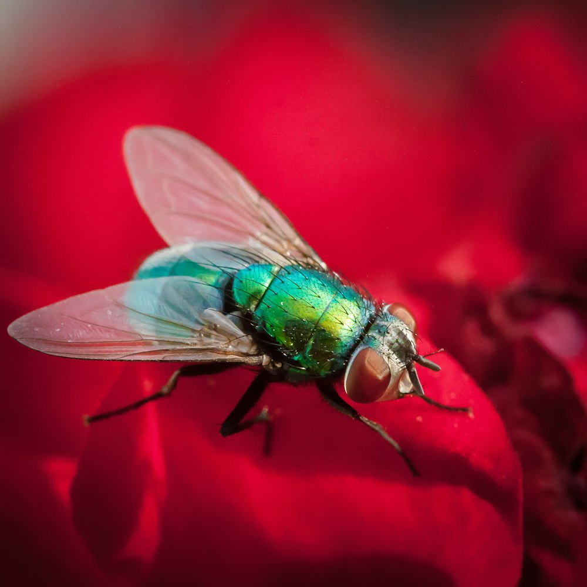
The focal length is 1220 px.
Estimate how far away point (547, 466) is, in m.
0.038
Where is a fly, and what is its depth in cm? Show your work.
Position in the image: (233, 296)
Endpoints: (145, 260), (466, 408)
Span in pixels = √((466 - 145)² + (408 - 260)²) = 353 px
Actual span ≈ 1.1 cm
Depth = focal length · actual span / span in pixels = 1220 · 1.1 / 353 = 3.8 cm
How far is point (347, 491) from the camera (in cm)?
3.3
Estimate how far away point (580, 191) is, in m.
0.045
